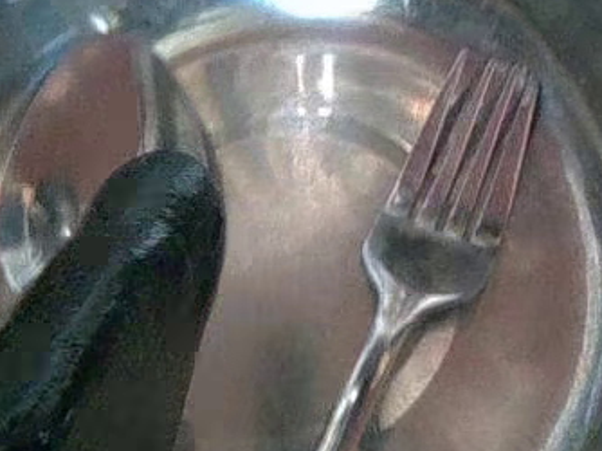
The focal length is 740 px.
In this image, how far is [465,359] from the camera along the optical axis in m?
0.138

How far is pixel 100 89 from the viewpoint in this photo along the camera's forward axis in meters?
0.167

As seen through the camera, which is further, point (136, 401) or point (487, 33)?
point (487, 33)

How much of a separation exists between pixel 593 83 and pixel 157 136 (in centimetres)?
9.3

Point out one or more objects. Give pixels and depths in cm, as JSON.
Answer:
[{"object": "fork", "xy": [426, 269], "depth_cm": 14.3}]

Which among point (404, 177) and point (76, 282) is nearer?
point (76, 282)

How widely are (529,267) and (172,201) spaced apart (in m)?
0.081

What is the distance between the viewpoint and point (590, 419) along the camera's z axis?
12.4 centimetres

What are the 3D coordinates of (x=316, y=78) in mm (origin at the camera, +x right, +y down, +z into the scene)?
(4, -35, 173)

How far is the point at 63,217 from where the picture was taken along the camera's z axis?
6.19 inches

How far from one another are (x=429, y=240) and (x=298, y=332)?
0.032 meters

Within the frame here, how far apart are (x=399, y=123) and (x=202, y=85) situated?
4.8 cm

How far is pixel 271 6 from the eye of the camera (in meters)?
0.174

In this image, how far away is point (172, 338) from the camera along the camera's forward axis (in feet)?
0.280

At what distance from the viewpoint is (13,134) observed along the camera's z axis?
6.61 inches

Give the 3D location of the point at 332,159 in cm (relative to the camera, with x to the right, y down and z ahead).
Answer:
(0.8, -1.5, 16.7)

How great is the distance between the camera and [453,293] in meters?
0.140

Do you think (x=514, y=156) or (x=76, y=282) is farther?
(x=514, y=156)
